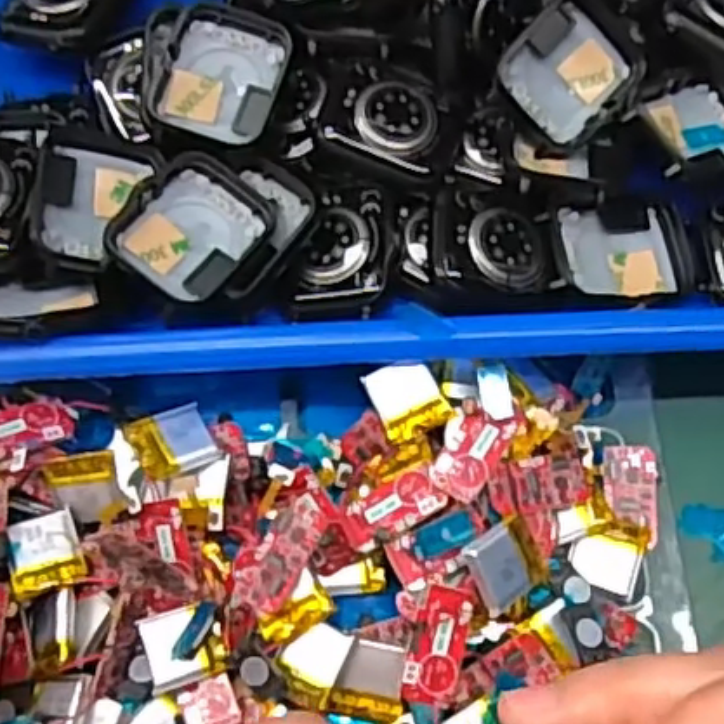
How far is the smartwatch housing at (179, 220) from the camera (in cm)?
28.3
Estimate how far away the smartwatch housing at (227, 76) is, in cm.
30.0
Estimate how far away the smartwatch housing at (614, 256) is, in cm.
29.8
